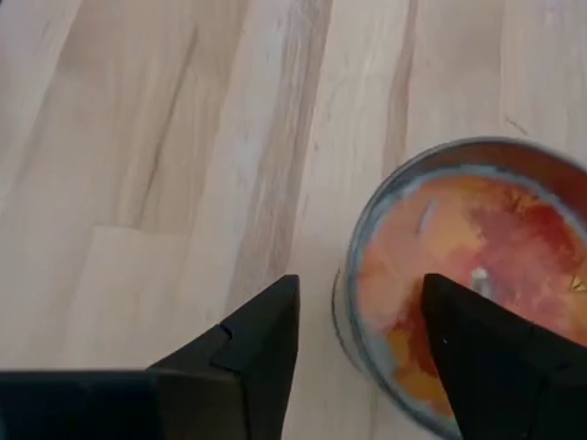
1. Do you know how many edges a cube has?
A cube has 12 edges.
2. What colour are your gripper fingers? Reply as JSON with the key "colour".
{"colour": "black"}
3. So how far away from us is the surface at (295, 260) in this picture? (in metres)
0.174 meters.
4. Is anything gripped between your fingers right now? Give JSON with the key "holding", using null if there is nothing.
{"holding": null}
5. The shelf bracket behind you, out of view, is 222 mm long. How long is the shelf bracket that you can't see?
The shelf bracket is 222 mm long.
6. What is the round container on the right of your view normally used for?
A container like that is normally used for holding or storing things inside it.
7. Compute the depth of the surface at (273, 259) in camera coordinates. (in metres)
0.174 meters.
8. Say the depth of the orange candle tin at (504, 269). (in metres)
0.106 meters.
